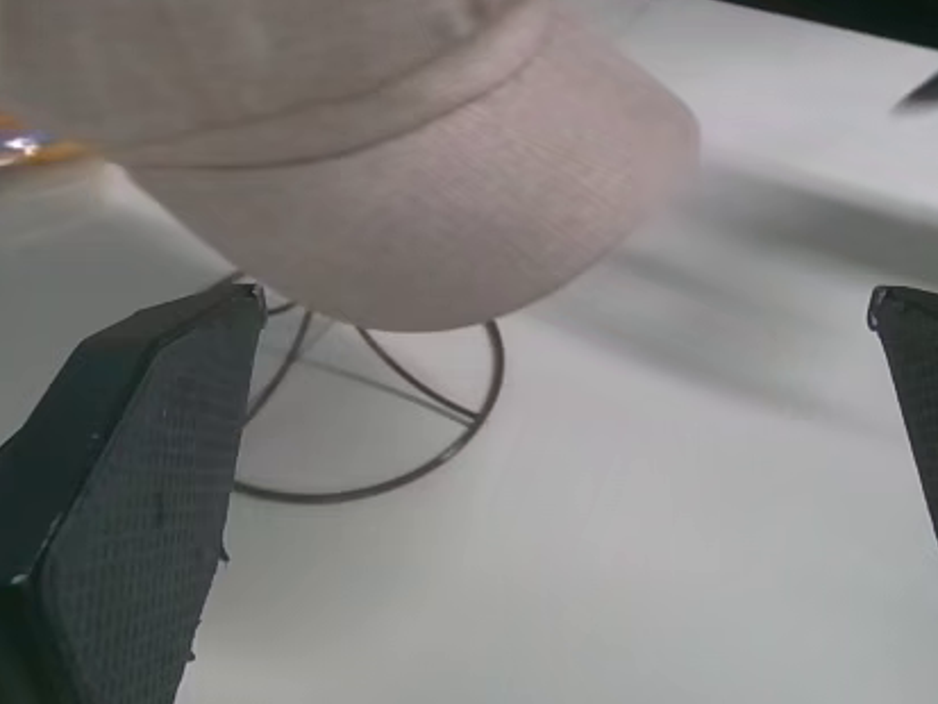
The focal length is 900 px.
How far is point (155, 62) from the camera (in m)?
0.165
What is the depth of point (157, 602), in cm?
7.2
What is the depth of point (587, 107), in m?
0.214
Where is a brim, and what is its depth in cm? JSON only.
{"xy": [437, 228], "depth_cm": 20.0}
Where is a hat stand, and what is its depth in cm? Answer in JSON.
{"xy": [473, 418], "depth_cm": 36.0}
